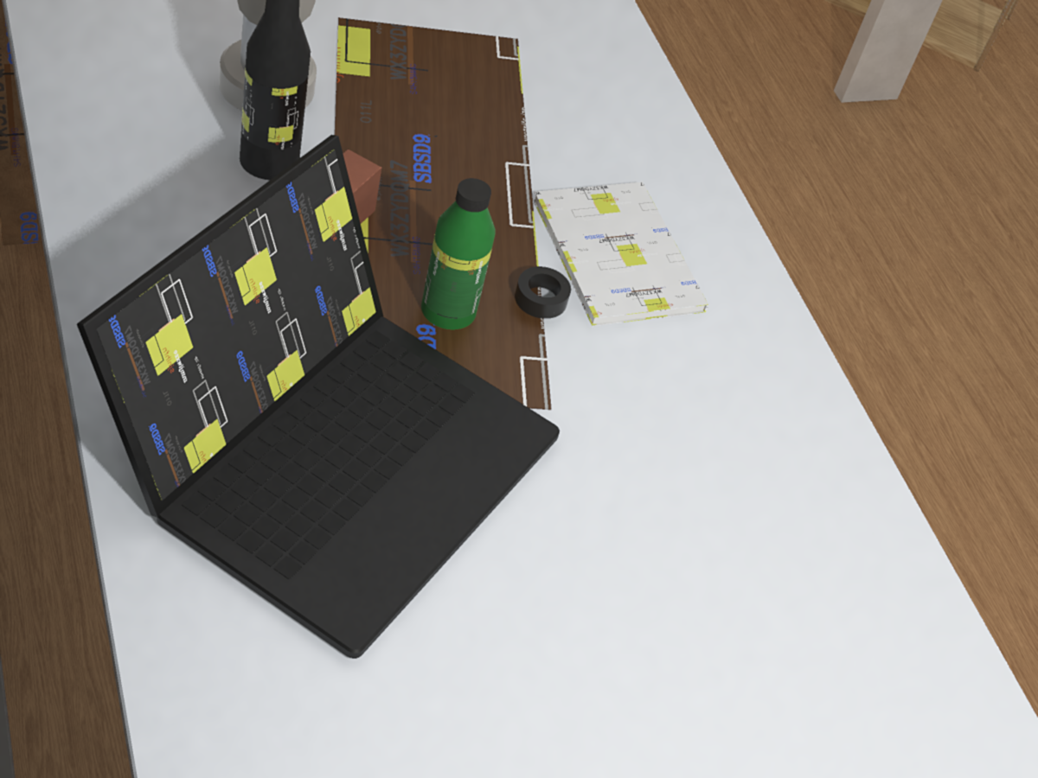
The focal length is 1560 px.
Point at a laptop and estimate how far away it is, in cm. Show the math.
Position in the image: (303, 411)
Edges: (183, 245), (434, 576)
Size in the image = sqrt((434 - 183)**2 + (576 - 245)**2) = 415 px
True size ~ 33.0 cm
Distance = focal length * true size / size in the image = 1560 * 33.0 / 415 = 124.0 cm
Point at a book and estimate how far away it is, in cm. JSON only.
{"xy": [618, 253], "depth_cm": 156.1}
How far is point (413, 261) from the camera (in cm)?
151.4
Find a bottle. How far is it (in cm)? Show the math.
Position in the image: (459, 258)
Edges: (432, 247), (488, 259)
Size in the image = sqrt((488 - 432)**2 + (259 - 247)**2) = 57 px
True size ~ 5.1 cm
Distance = focal length * true size / size in the image = 1560 * 5.1 / 57 = 139.6 cm
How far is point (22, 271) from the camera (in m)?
2.312
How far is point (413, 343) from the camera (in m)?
1.427
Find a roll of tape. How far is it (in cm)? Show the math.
Position in the image: (537, 302)
Edges: (517, 285), (568, 299)
Size in the image = sqrt((568 - 517)**2 + (299 - 285)**2) = 53 px
True size ~ 5.0 cm
Distance = focal length * true size / size in the image = 1560 * 5.0 / 53 = 147.2 cm
